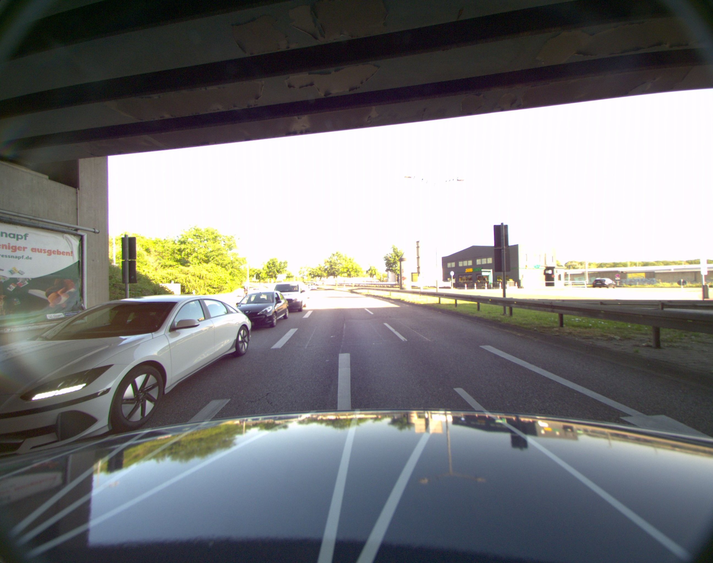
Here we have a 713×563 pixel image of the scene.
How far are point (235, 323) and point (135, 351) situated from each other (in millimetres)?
2585

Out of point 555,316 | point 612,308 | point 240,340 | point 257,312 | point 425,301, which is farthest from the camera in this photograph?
point 425,301

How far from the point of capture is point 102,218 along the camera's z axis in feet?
27.2

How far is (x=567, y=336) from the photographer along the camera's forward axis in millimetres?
6246

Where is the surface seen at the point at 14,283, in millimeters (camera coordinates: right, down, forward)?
(-8368, -15, 6099)

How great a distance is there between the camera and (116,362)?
2.80 metres

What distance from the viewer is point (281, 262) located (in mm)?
56800

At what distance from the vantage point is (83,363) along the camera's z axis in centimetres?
276

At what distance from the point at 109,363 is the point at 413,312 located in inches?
479

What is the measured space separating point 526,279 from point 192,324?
47.3 metres

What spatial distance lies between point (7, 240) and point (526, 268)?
50.8 m

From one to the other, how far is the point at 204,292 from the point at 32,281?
133ft

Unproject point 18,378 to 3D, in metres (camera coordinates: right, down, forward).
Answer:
(-3.36, 0.94, 2.49)

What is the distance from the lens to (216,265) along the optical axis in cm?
4569

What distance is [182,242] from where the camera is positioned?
177 ft

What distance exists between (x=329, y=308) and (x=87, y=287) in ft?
39.1

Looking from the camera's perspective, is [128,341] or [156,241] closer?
[128,341]

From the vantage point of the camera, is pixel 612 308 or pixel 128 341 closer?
pixel 128 341

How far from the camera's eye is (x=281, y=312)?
11.3 metres

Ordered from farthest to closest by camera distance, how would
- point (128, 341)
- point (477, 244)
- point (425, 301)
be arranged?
point (477, 244)
point (425, 301)
point (128, 341)

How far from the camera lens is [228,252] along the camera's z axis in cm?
5258

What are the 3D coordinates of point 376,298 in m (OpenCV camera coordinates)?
(1.93, 1.45, 26.29)

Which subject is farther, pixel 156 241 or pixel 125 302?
pixel 156 241
